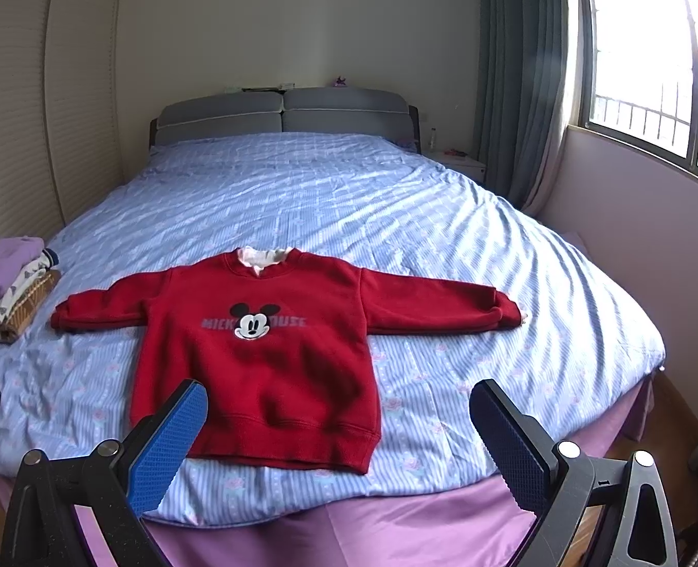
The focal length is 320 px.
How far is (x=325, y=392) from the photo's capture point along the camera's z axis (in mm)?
389

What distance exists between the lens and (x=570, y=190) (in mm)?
1450

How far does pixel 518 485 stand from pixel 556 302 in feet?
2.021

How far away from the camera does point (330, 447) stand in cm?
32.1

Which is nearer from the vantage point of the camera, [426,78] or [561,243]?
[561,243]

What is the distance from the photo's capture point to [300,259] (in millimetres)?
593

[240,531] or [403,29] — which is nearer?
[240,531]

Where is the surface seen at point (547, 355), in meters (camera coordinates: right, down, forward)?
(0.337, 0.121, 0.449)

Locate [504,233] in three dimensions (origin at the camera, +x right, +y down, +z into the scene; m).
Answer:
(0.429, -0.138, 0.788)

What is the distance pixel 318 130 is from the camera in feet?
6.117

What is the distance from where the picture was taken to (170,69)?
1.675 metres

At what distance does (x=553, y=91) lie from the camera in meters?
1.281

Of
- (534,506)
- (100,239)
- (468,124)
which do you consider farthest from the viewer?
(468,124)

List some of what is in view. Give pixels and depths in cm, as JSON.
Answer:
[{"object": "chest", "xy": [257, 344], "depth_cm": 43.9}]

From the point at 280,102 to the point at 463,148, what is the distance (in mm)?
1552

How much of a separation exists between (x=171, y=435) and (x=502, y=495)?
1.276 ft

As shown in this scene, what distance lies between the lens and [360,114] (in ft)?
6.261

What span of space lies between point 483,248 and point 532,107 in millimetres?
1497
